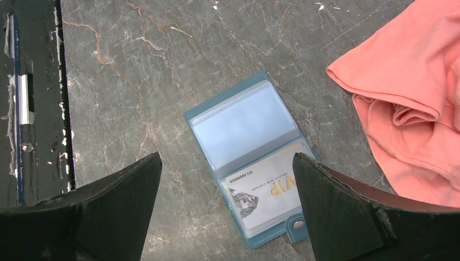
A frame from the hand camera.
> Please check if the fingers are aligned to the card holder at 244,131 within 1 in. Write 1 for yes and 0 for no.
0
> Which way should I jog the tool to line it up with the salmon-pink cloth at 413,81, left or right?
Confirmed: right.
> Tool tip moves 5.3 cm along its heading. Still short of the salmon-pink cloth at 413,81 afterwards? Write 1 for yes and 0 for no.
1
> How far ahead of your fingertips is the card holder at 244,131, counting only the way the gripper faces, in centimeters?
Estimated 7.0 cm.
